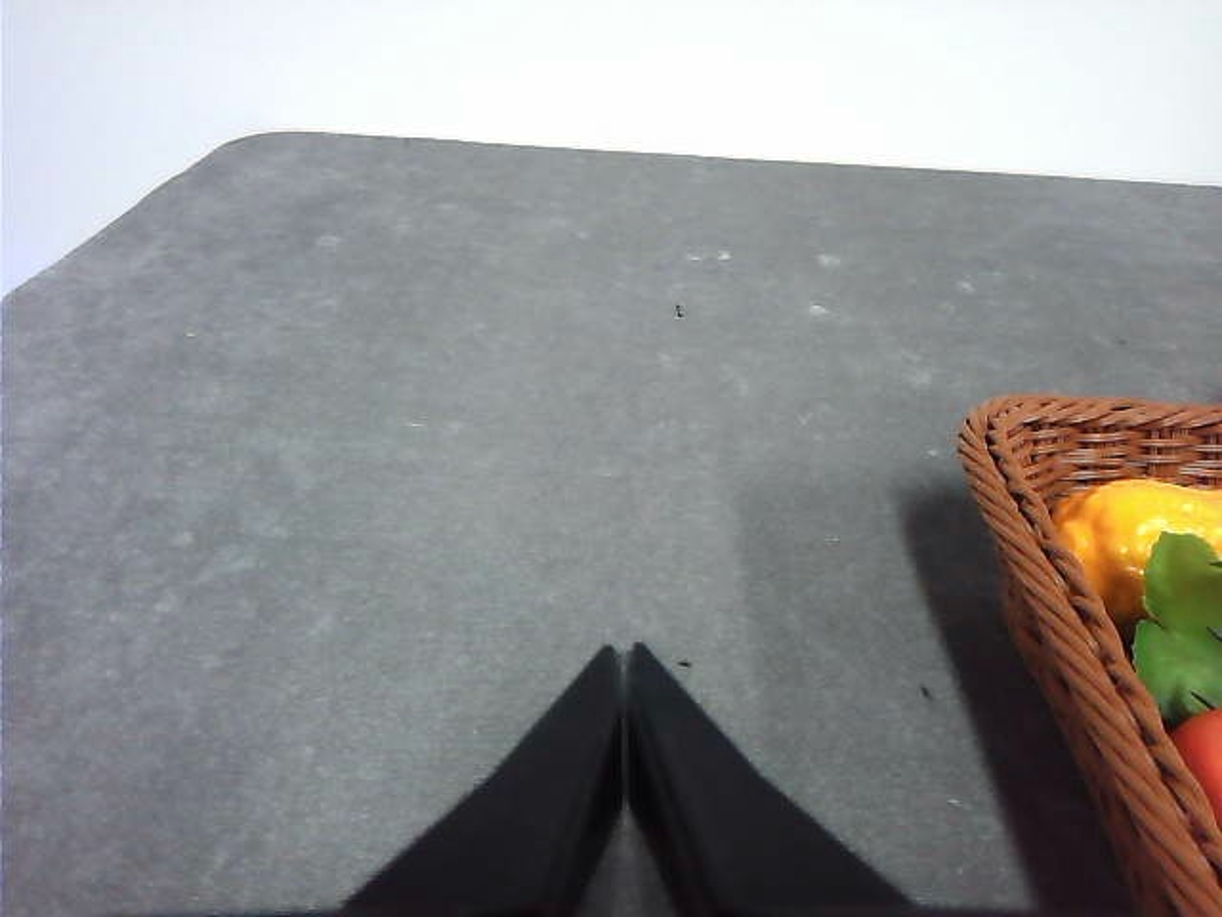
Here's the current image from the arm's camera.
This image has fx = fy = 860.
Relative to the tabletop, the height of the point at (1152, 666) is 5 cm.
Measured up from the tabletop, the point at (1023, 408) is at 7 cm.
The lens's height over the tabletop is 21 cm.
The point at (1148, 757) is 7 cm above the tabletop.
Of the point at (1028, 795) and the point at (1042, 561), the point at (1028, 795) is lower.
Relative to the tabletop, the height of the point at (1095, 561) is 5 cm.
